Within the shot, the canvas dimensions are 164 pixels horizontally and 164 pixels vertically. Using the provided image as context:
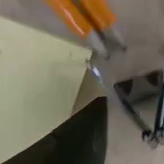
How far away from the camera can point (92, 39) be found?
0.354 ft

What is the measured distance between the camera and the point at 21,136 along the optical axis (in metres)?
0.12

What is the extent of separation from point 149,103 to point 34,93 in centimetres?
4.6

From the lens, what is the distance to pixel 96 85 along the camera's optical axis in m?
0.11

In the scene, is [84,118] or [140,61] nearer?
[84,118]

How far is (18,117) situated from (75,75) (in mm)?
29

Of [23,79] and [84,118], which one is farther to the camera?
[23,79]

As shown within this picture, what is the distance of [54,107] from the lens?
4.58 inches

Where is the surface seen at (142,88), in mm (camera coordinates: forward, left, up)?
(110, -24, -3)

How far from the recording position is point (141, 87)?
0.360 feet

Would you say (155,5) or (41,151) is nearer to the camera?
(41,151)

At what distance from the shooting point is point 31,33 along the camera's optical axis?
0.11m

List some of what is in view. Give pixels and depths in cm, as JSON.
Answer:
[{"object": "small metal binder clip", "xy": [146, 104], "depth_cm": 11.2}]

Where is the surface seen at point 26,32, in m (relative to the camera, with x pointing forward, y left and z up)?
(0.111, 0.021, 0.019)

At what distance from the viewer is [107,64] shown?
0.11 meters

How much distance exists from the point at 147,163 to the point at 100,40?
55mm

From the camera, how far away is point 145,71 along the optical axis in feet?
0.36

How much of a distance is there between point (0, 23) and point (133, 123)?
0.07 metres
